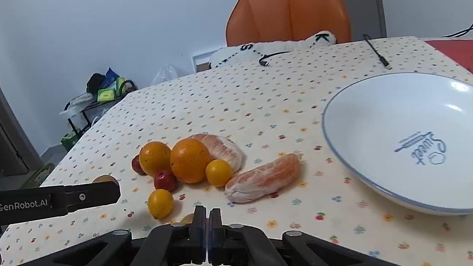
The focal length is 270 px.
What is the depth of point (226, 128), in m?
0.343
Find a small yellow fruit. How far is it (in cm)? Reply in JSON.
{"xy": [160, 204], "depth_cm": 23.1}
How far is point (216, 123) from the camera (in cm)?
36.1
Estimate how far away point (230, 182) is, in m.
0.229
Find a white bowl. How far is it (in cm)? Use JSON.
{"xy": [400, 127], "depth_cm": 22.1}
